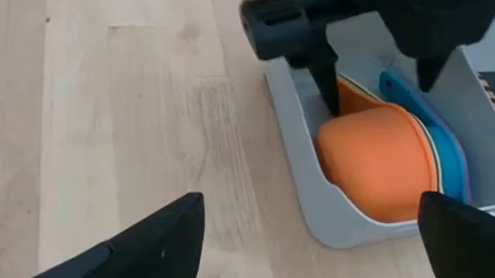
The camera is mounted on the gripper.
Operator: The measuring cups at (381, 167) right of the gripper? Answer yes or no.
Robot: yes
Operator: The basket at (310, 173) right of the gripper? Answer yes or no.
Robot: yes
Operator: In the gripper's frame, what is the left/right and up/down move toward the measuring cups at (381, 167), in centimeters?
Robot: Move the gripper 5.7 cm to the right and 4.7 cm down.
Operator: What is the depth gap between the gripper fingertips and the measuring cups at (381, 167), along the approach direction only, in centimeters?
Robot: Still 12.9 cm.
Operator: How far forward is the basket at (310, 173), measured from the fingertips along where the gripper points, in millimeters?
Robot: Around 144 mm to go.
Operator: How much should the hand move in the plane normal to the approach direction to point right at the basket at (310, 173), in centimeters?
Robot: The in-plane displacement from the gripper axis to the basket at (310, 173) amounts to 1.5 cm to the right and 5.8 cm down.
